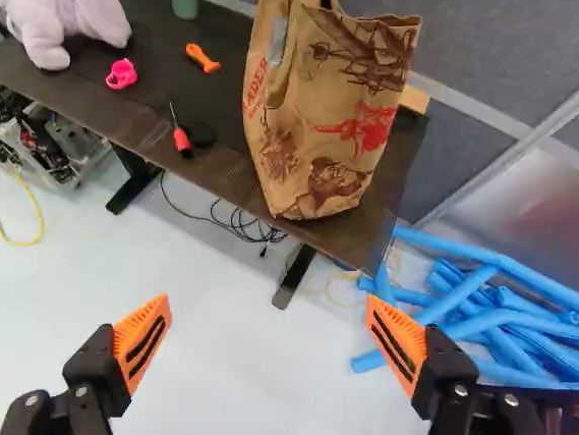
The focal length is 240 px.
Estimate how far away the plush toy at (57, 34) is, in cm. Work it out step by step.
Physical span ≈ 27.5 cm
Edges: (12, 34), (130, 34)
Span in pixels = 130 − 12 = 118 px
Distance = focal length × physical span ÷ span in pixels = 240 × 27.5 ÷ 118 = 55.9 cm
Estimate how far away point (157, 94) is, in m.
0.567
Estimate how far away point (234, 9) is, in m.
0.770
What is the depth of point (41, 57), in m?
0.537
